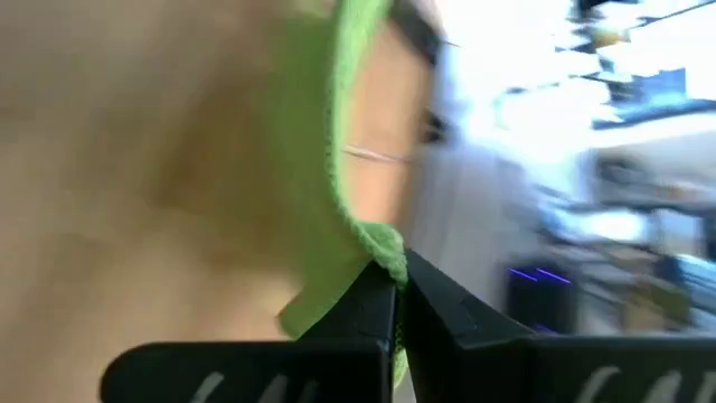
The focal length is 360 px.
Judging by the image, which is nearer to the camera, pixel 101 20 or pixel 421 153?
pixel 101 20

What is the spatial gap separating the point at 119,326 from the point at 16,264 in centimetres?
8.9

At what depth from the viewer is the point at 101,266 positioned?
306mm

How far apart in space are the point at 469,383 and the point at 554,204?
14.029ft

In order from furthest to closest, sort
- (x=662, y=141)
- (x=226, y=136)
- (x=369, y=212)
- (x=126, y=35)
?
(x=662, y=141), (x=369, y=212), (x=226, y=136), (x=126, y=35)

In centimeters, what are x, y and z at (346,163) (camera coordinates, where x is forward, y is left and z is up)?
(53.3, 2.4, 5.7)

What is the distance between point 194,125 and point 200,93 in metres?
0.037

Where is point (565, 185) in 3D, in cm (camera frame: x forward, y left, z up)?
(391.9, -219.8, 19.1)

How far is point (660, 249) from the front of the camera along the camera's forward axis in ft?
10.888

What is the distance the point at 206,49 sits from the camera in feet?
1.276

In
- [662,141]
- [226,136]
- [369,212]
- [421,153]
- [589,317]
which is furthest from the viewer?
[662,141]

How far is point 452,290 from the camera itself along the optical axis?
77 mm

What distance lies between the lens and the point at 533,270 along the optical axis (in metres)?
2.997

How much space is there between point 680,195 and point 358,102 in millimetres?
4253

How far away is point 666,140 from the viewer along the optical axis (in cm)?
368.1

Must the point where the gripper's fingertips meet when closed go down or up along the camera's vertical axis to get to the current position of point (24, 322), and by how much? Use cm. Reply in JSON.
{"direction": "down", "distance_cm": 7.1}

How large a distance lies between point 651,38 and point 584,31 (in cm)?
62.3

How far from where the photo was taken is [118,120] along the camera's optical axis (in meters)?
0.324

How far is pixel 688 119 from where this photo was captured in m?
3.571

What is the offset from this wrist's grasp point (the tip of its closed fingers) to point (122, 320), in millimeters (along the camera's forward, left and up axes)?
(205, 221, -84)

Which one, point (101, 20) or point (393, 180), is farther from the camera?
point (393, 180)

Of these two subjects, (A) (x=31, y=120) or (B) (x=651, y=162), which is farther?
(B) (x=651, y=162)

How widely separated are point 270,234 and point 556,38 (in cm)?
438.4

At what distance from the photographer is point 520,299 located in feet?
9.543

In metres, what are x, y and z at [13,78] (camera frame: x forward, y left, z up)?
(0.275, 0.267, 0.095)

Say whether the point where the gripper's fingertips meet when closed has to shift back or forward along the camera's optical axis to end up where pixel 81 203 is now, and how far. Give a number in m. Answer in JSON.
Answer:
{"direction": "forward", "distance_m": 0.190}

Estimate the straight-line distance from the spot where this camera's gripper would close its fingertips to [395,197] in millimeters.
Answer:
509
